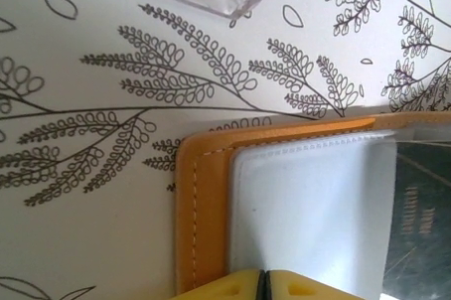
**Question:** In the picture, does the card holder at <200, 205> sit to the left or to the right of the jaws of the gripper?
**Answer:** Left

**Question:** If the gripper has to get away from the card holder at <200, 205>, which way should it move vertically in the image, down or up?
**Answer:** Down

